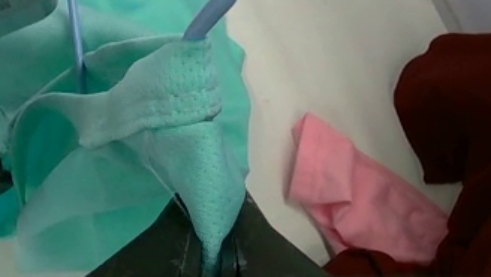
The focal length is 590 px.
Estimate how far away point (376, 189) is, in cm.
51.2
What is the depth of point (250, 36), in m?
0.518
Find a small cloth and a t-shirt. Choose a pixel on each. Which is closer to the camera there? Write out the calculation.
Small cloth: pixel (367, 192), depth: about 50.4 cm
T-shirt: pixel (113, 125), depth: about 14.0 cm
Compare the depths: 14.0 < 50.4
Closer to the camera: t-shirt
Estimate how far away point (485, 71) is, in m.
0.464
